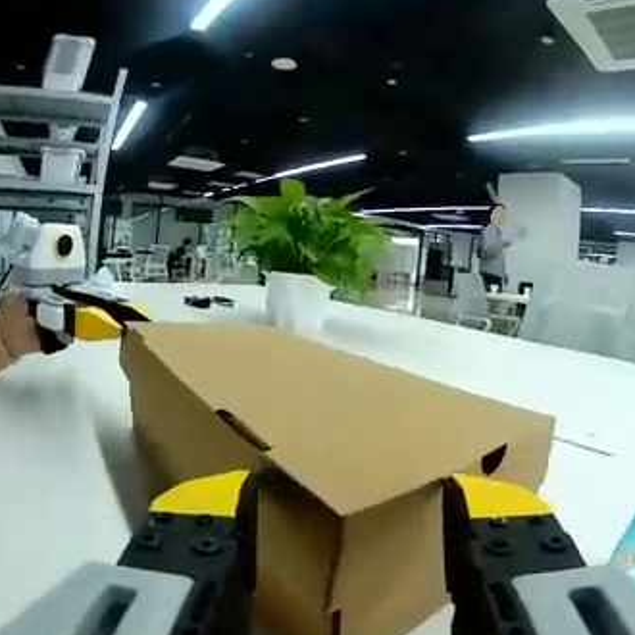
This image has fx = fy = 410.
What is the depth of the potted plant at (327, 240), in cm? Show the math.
True span ≈ 25.9 cm
Edges: (262, 271), (371, 221)
Span in the image = √((371 − 262)² + (271 − 221)²) = 120 px
Depth = focal length × true span ÷ span in the image = 410 × 25.9 ÷ 120 = 88.5 cm
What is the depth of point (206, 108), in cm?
406.5
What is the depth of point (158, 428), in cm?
24.3
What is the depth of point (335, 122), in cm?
427.9
